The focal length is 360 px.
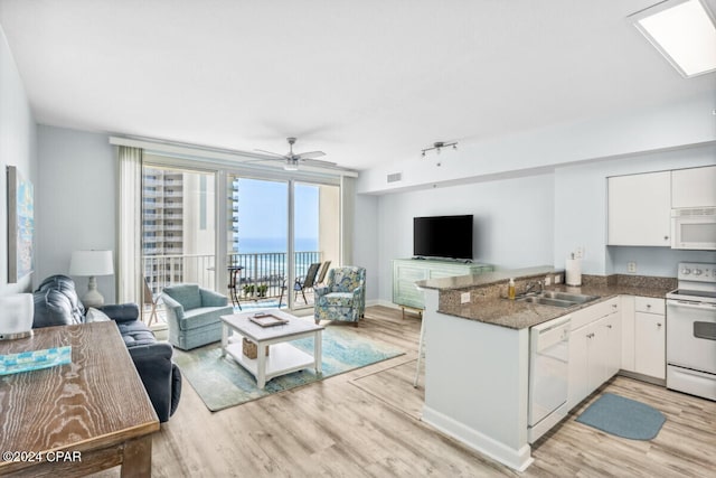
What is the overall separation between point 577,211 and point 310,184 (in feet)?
13.5

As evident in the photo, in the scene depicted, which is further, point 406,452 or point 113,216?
point 113,216

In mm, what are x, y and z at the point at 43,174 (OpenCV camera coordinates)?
(-3452, -711, 3938)

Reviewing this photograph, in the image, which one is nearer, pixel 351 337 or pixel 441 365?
pixel 441 365

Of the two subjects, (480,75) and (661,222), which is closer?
(480,75)

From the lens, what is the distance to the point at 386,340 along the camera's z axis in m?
4.72

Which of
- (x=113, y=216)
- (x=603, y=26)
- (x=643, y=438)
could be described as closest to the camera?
(x=603, y=26)

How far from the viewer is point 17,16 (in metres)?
2.02

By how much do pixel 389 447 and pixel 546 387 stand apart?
110 cm

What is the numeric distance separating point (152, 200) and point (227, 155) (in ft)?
6.17

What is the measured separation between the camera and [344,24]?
6.79ft

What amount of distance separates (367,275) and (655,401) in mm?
4629

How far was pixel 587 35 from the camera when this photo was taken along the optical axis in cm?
216

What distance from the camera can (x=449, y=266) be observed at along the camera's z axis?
17.8 feet

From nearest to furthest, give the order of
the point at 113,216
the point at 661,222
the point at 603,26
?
the point at 603,26, the point at 661,222, the point at 113,216

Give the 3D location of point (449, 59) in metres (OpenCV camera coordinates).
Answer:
(0.63, -1.24, 2.48)

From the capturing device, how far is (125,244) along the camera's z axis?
14.3ft

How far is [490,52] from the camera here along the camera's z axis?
237cm

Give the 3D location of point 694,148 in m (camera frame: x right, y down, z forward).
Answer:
(3.05, -0.82, 3.25)

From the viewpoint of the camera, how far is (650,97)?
311 centimetres

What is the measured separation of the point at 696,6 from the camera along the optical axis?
1904 mm

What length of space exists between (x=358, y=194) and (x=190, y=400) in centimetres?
459

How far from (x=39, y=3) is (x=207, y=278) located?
5030 millimetres
